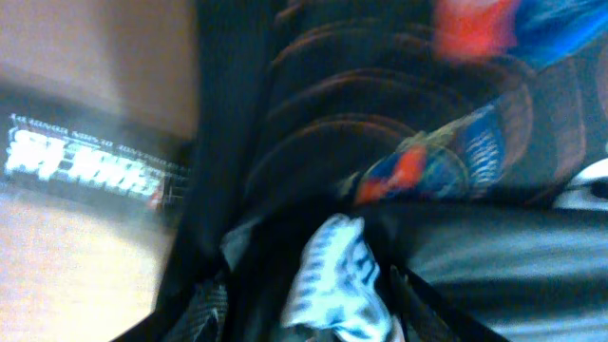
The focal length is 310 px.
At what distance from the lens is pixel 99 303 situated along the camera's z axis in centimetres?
9.8

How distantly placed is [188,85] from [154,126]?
1.3cm

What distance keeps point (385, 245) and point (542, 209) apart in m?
0.055

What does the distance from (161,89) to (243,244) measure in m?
0.050

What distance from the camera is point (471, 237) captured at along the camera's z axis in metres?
0.098

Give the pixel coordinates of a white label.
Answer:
(338, 275)

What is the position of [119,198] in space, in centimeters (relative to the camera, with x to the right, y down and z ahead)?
(-4.9, 0.7, 8.0)

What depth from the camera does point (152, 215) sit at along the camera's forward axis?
0.083m

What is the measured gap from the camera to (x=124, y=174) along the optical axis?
7.6cm

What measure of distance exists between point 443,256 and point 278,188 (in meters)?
0.059

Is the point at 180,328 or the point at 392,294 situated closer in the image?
the point at 180,328

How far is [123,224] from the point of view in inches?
3.30

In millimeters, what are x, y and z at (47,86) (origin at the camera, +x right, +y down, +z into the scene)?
(-54, -18, 64)

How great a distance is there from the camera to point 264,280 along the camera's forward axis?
0.307 ft

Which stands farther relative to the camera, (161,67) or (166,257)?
(166,257)

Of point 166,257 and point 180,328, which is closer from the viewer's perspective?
point 180,328

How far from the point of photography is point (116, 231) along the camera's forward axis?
8.5 centimetres

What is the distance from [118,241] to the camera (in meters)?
0.087
